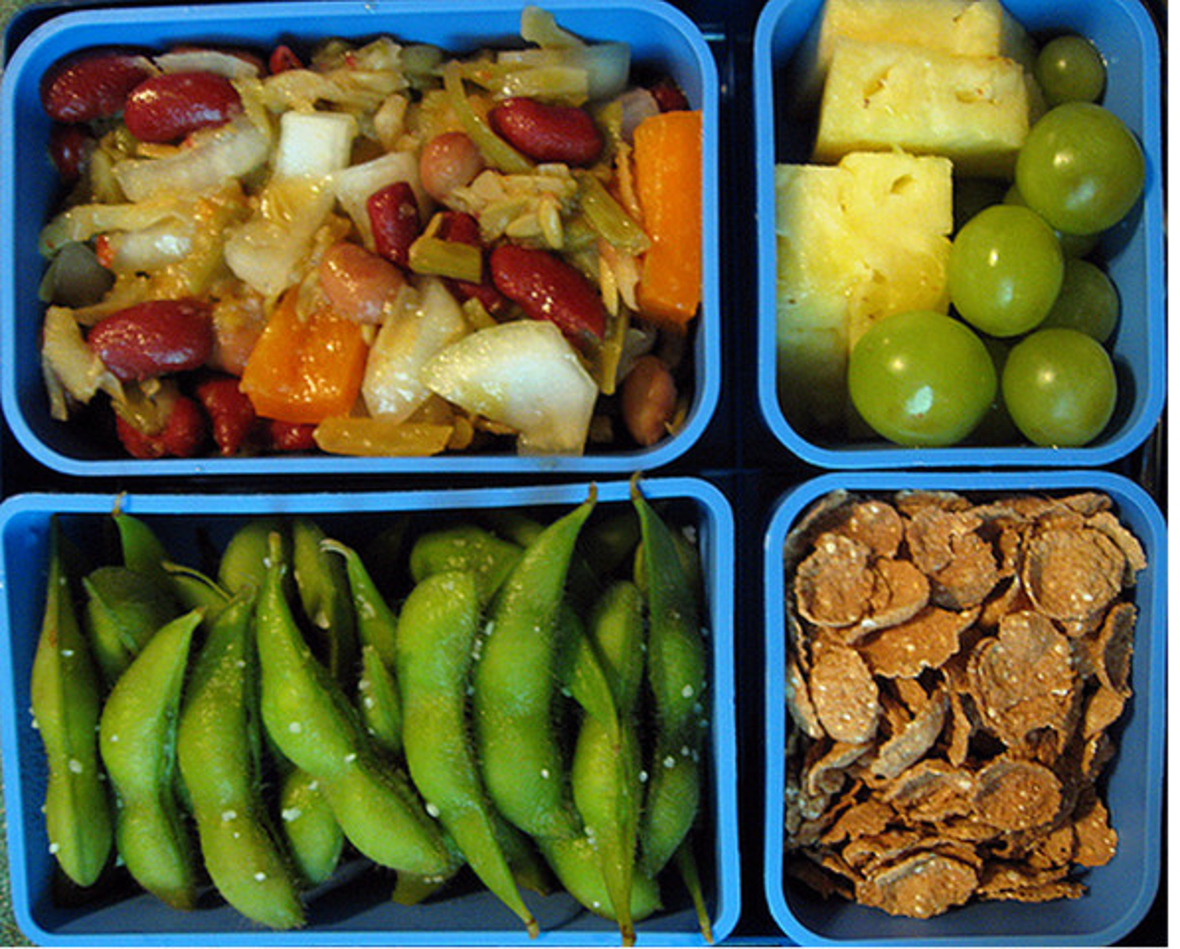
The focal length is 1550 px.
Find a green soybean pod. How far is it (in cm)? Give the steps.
Pixel: (671, 690)
Endpoints: (635, 485), (671, 857)
Size in pixels = sqrt((671 - 635)**2 + (857 - 485)**2) = 374 px
Actual size ~ 5.6 cm
Distance from the camera = focal length * actual size / size in pixels = 1550 * 5.6 / 374 = 23.2 cm
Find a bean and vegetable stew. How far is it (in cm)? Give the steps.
Pixel: (372, 246)
Endpoints: (40, 246), (698, 246)
Size in pixels = 698 - 40 = 658 px
Actual size ~ 9.9 cm
Distance from the camera = focal length * actual size / size in pixels = 1550 * 9.9 / 658 = 23.3 cm
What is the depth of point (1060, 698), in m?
0.235
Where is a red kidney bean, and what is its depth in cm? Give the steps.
Pixel: (155, 339)
Endpoints: (91, 348), (212, 329)
Size in pixels = sqrt((212 - 91)**2 + (348 - 329)**2) = 122 px
Actual size ~ 1.8 cm
Distance from the camera = focal length * actual size / size in pixels = 1550 * 1.8 / 122 = 22.9 cm
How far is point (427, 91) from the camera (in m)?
0.242
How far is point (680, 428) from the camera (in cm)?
23.7
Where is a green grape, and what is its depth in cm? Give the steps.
Pixel: (922, 378)
Endpoints: (848, 362), (995, 396)
Size in pixels = sqrt((995 - 848)**2 + (396 - 362)**2) = 151 px
Actual size ~ 2.2 cm
Distance from the camera = focal length * actual size / size in pixels = 1550 * 2.2 / 151 = 22.6 cm
